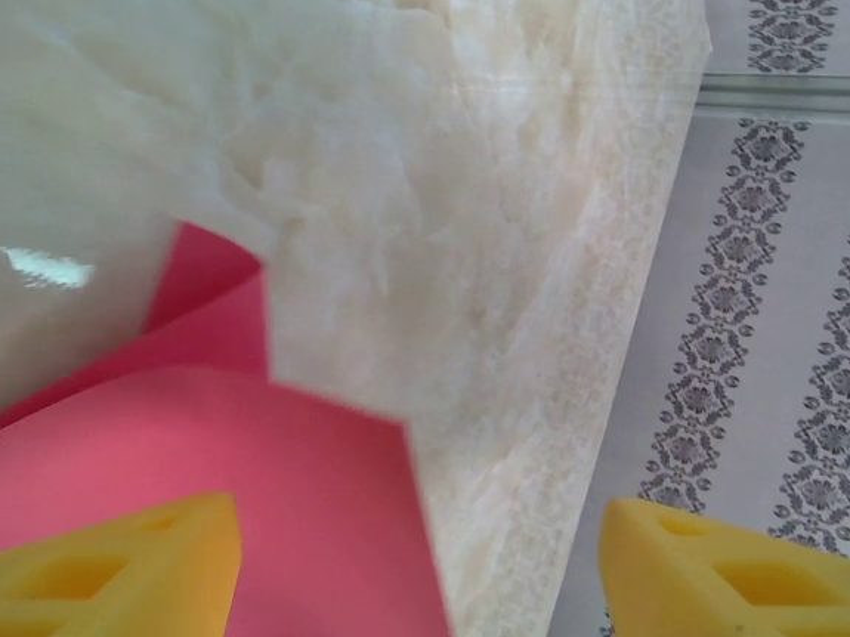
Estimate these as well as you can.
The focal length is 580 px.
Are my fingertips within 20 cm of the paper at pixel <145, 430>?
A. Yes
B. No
A

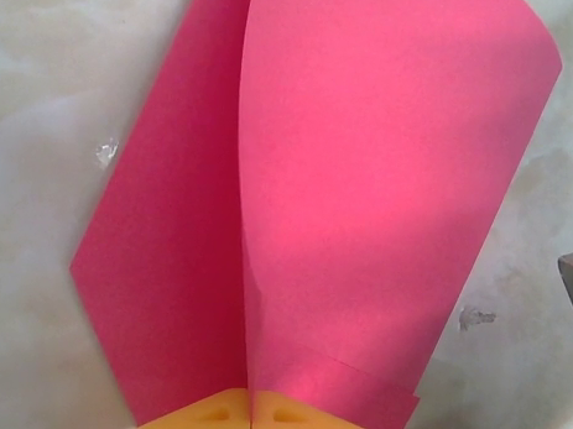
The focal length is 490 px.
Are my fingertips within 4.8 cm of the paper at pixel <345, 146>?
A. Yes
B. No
B

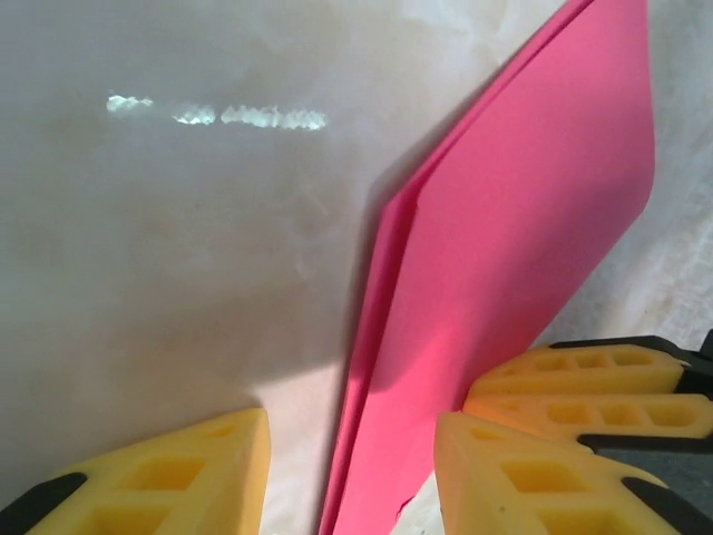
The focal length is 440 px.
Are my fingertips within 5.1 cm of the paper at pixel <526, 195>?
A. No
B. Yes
A

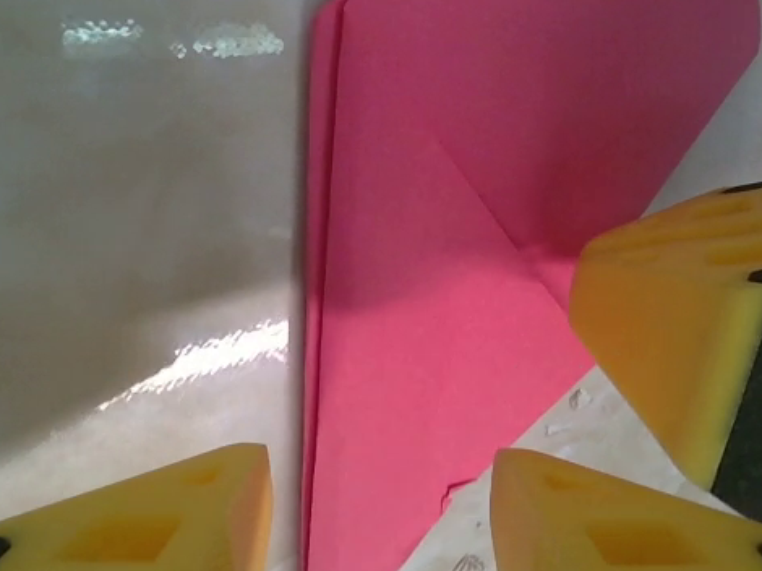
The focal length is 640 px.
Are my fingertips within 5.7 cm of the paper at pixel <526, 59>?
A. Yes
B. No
B

